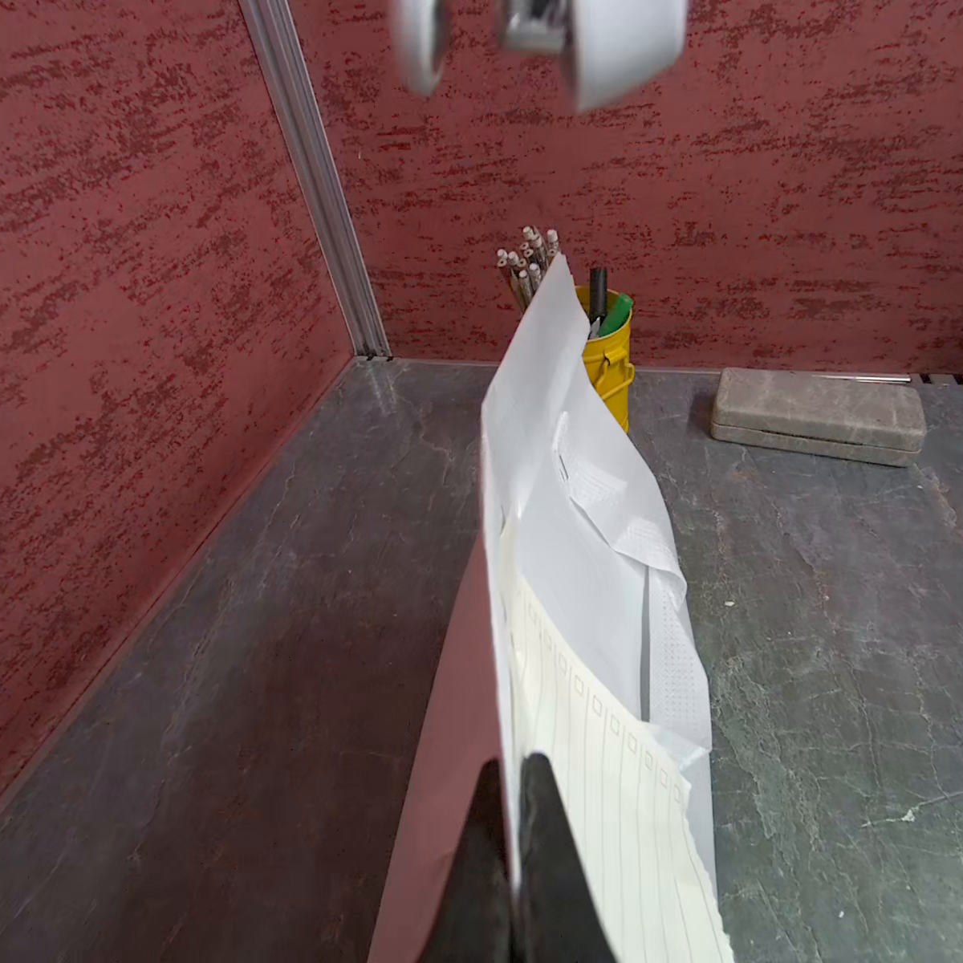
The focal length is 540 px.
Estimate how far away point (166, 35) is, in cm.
43.6
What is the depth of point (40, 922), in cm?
29.4
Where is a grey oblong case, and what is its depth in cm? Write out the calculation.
Position in the image: (818, 418)
Opposite edges: (814, 454), (824, 375)
Apparent size = sqrt((824 - 814)^2 + (454 - 375)^2) = 80 px
Physical size ≈ 7.3 cm
Distance = focal length * physical size / apparent size = 540 * 7.3 / 80 = 49.3 cm
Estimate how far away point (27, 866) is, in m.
0.314
